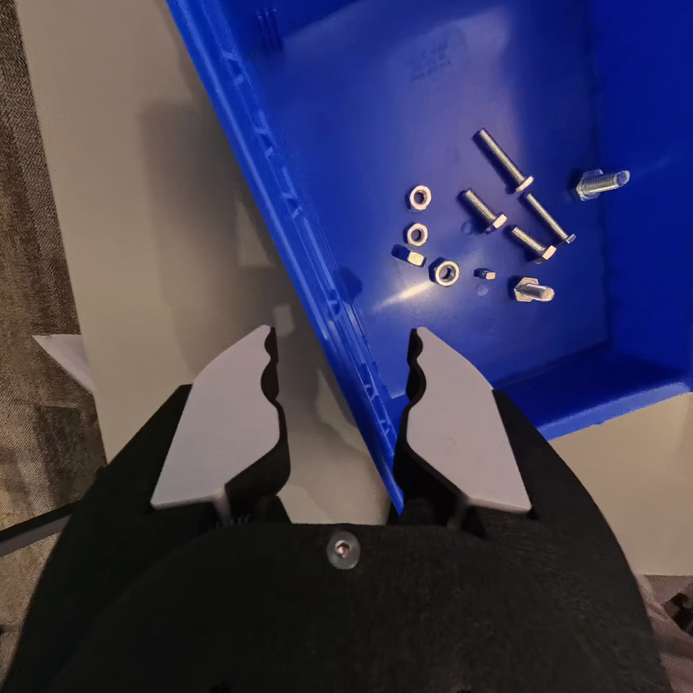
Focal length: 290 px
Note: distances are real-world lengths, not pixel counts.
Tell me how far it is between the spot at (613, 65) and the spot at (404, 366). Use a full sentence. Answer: In the real scene, the spot at (613, 65) and the spot at (404, 366) are separated by 21.0 cm, point to point.
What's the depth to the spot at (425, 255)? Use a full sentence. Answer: The spot at (425, 255) has a depth from the camera of 19.9 cm.
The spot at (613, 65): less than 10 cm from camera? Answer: No
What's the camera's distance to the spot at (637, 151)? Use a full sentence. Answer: The camera is separated from the spot at (637, 151) by 16.7 cm.
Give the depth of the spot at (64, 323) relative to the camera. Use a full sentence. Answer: The distance from the camera to the spot at (64, 323) is 91.4 cm.
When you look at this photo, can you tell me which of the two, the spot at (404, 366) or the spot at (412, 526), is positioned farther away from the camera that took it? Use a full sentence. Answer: As for the spot at (404, 366) and the spot at (412, 526), the farther away is the spot at (404, 366).
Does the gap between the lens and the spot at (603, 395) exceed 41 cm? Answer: No
